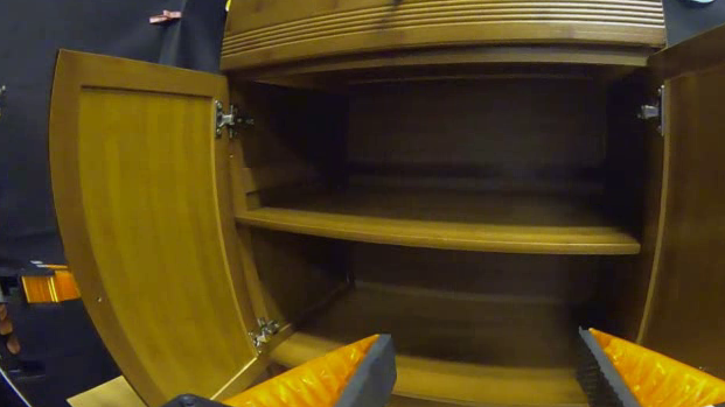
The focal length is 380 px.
The shoe cabinet at (452, 91) and point (624, 394) differ in depth, and the closer of them is point (624, 394).
distance from the shoe cabinet at (452, 91) to point (570, 274) is roughly 51 cm
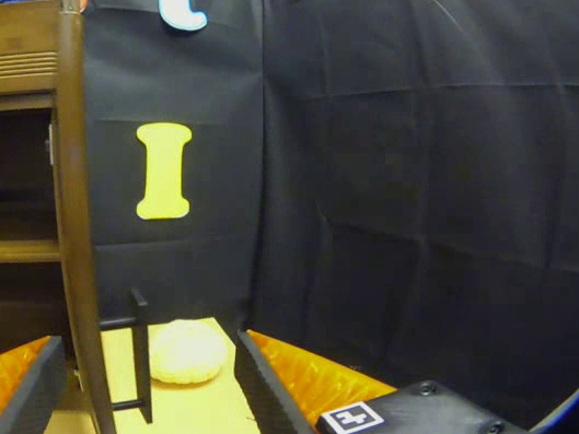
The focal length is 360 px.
Point (38, 195) and point (392, 253) differ in depth, and the closer of them is point (38, 195).
distance from point (393, 352) to point (209, 86) is roughly 110 cm
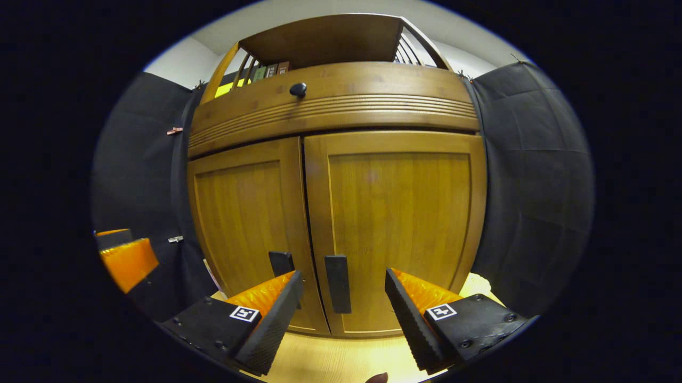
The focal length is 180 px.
distance from the black handle at (338, 284) to point (287, 152) is roughly 23 cm
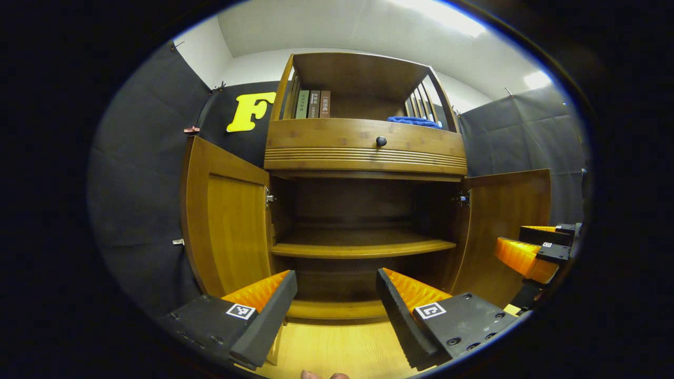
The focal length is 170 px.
distance from point (243, 99) to the open shelf held books at (314, 103) is roughly 10 cm
